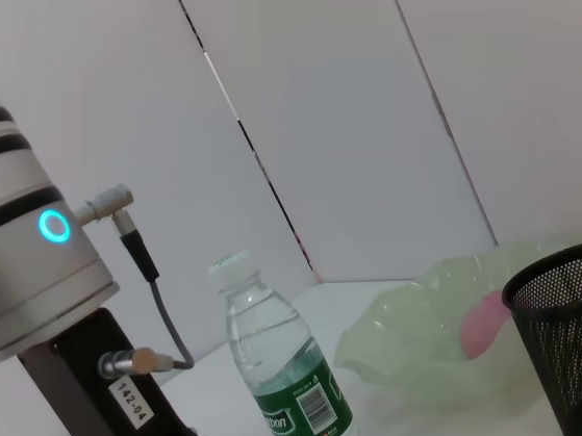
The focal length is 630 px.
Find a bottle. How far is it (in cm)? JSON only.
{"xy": [280, 361], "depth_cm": 44.1}
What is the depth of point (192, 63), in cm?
91.5
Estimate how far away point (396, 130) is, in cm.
69.8
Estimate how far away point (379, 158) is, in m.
0.742
